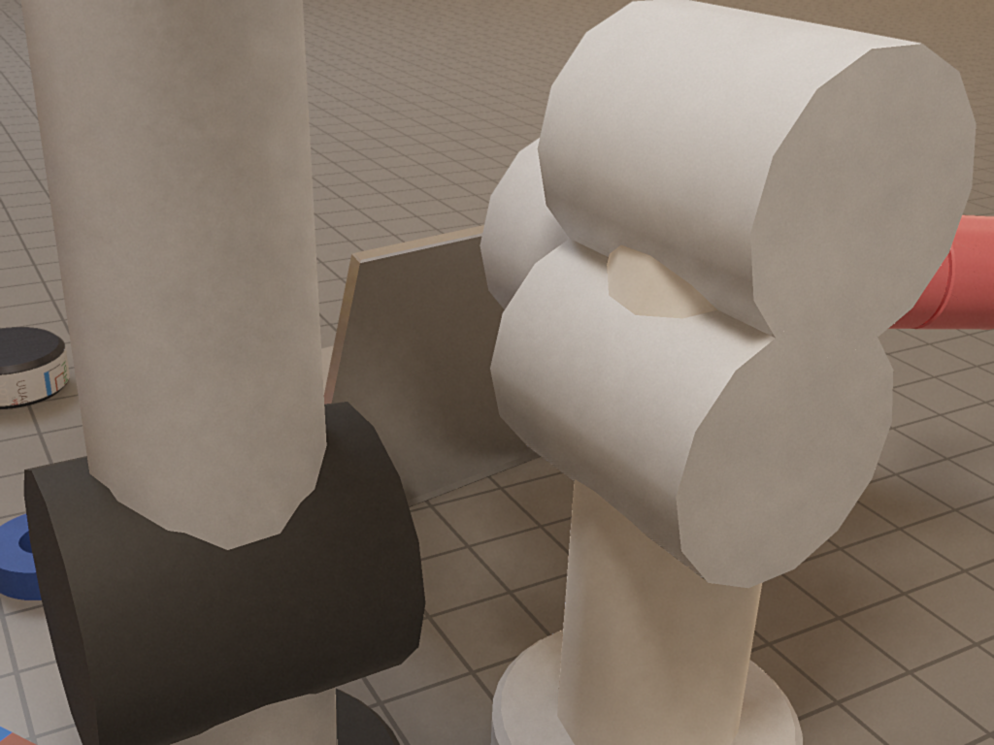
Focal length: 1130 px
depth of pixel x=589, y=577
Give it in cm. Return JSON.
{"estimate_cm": 46.3}
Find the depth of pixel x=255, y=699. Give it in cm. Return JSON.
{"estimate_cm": 39.8}
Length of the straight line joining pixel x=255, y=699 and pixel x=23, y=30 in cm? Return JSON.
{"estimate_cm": 238.9}
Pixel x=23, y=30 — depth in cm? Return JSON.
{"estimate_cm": 242.7}
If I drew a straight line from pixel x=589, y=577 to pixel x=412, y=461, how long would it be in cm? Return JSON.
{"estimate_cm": 26.1}
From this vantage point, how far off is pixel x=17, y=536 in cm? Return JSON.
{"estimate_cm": 66.1}
